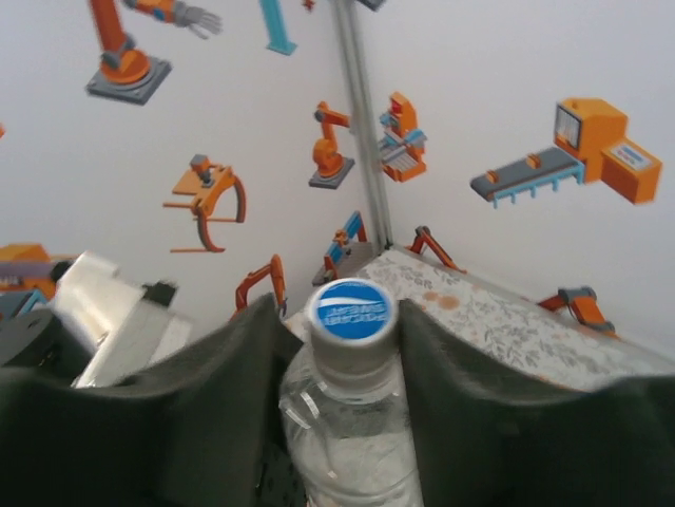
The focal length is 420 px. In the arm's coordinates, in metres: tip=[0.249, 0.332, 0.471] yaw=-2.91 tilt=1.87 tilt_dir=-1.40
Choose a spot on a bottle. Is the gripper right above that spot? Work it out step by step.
Bottle: at (339, 419)
Where the gripper would land: (334, 305)
Gap right in the image ≈ -0.005 m
Gap up in the image ≈ -0.024 m
Image right, in the arm's axes = (cos(yaw), sin(yaw)) = (cos(-2.91), sin(-2.91)) = (-0.973, -0.230)
Image up, in the arm's axes = (-sin(yaw), cos(yaw)) = (0.230, -0.973)
Move = gap right * image right + gap up * image up = -0.005 * (-0.973, -0.230) + (-0.024) * (0.230, -0.973) = (-0.001, 0.025) m
Goal = tip + move = (0.249, 0.332) + (-0.001, 0.025) = (0.248, 0.357) m
Distance to move = sqrt((-0.001)^2 + 0.025^2) = 0.025 m
Lined up (within 0.02 m)? 0.025 >= 0.02, so no
